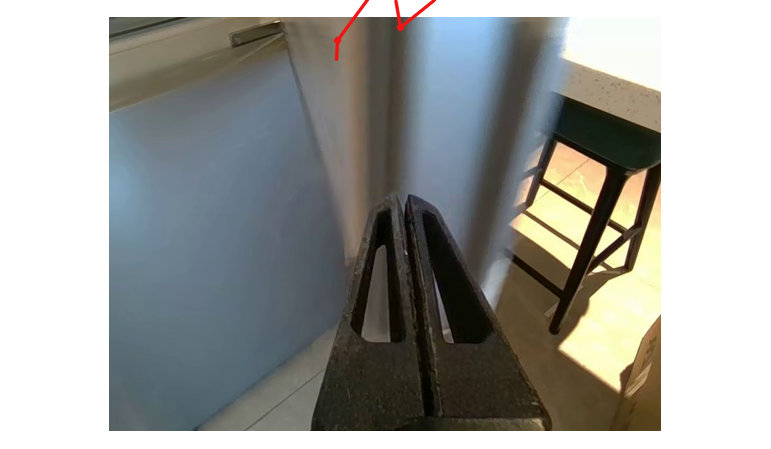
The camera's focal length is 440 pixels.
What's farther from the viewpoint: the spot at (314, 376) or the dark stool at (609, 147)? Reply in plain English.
Farther: the spot at (314, 376)
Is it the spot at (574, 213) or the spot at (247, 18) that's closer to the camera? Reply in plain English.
The closer one is the spot at (247, 18).
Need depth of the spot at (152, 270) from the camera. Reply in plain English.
It's roughly 69.0 cm from the lens.
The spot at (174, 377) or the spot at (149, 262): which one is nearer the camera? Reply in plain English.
The spot at (149, 262) is in front.
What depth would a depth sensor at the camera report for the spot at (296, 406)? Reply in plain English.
The camera is 106.0 cm from the spot at (296, 406).
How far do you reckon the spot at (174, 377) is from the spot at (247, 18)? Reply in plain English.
~69.6 cm
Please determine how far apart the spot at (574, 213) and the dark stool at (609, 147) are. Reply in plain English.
Around 86.7 cm.
